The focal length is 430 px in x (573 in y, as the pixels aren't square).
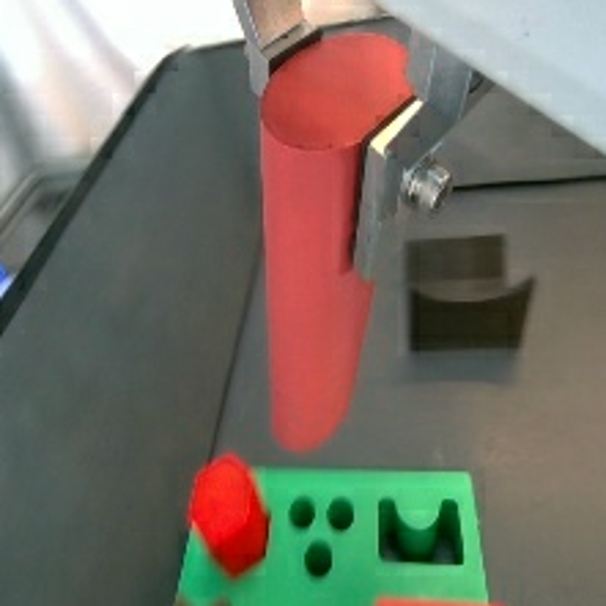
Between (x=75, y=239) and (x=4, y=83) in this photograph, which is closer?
(x=75, y=239)

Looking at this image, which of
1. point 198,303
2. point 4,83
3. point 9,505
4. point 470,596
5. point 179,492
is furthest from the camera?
point 4,83

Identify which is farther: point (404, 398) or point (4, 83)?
point (4, 83)

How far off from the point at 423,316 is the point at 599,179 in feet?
1.139

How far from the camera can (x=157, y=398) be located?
0.431 m

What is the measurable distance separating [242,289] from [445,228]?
284 millimetres

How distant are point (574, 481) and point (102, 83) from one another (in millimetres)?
924

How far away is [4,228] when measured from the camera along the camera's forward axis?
858mm

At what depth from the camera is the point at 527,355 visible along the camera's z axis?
45.9cm

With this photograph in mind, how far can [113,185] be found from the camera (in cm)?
49.0

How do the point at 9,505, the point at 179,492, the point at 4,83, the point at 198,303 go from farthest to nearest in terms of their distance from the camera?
the point at 4,83 > the point at 198,303 > the point at 179,492 > the point at 9,505

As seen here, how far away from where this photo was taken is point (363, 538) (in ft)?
1.093

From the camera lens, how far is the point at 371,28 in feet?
2.112

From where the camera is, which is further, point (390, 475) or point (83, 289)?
point (83, 289)

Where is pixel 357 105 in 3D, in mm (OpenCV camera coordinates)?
(16, -44, 127)

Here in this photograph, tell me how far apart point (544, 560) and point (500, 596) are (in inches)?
1.75

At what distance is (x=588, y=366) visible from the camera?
43.9cm

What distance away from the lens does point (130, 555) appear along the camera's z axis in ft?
1.189

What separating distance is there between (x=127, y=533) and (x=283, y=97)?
340mm

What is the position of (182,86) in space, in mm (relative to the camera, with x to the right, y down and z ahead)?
(-181, -243, 636)

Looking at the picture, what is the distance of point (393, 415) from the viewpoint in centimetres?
44.6

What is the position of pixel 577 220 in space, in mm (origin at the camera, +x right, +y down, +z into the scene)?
(358, -81, 555)

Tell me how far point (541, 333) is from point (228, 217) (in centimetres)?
40.7
